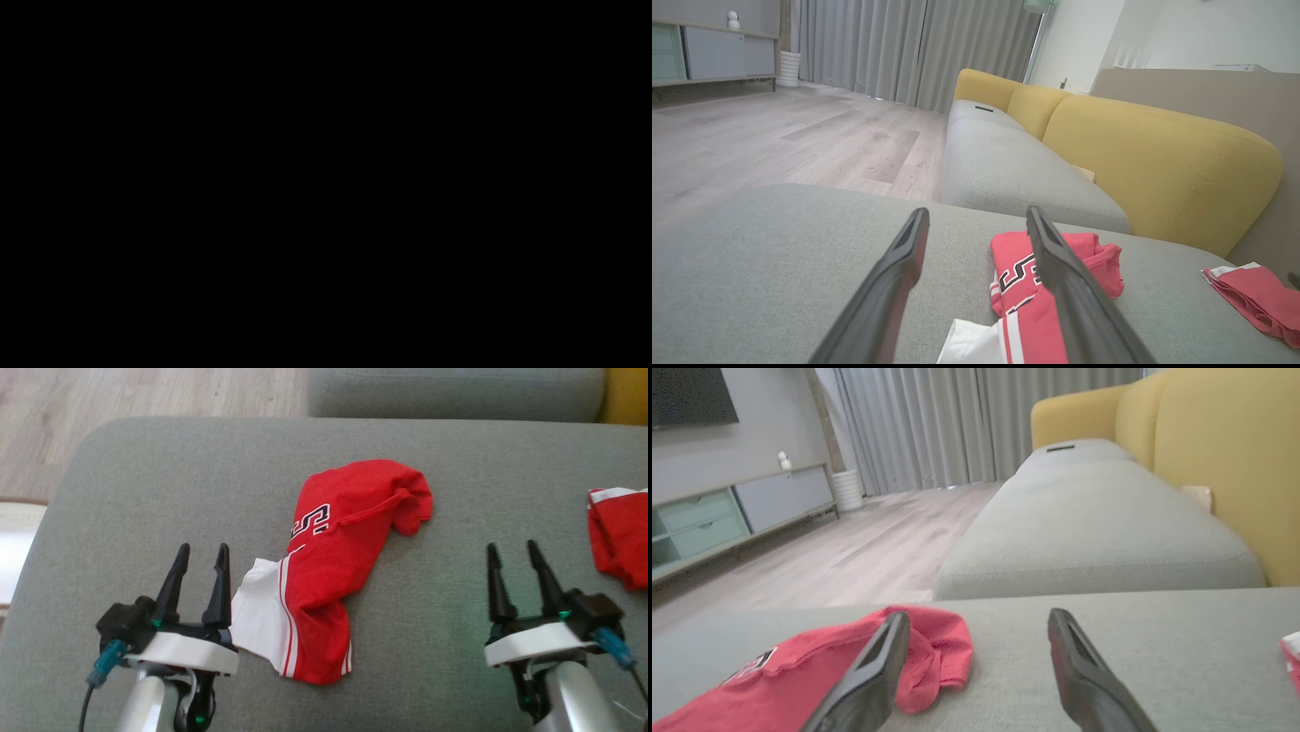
the depth at the garment at pixel (x=737, y=719), in meters?
0.204
Need depth of the spot at pixel (x=1154, y=458) from the camera. Answer in meters.
1.419
Estimate, in the real 3D scene, the distance from the garment at pixel (x=737, y=719) to the spot at pixel (x=1013, y=694). Answer in meters.
0.185
Does the spot at pixel (x=781, y=425) sit beyond the 1 m mark from the camera? Answer yes or no.
yes
Need depth of the spot at pixel (x=1102, y=386) from the camera. Answer in meters.
3.350
distance from camera to the spot at pixel (x=1035, y=604), in meters?
0.390
What is the true 3D distance from the spot at pixel (x=1102, y=386) to the spot at pixel (x=1154, y=458), in meters?
2.284
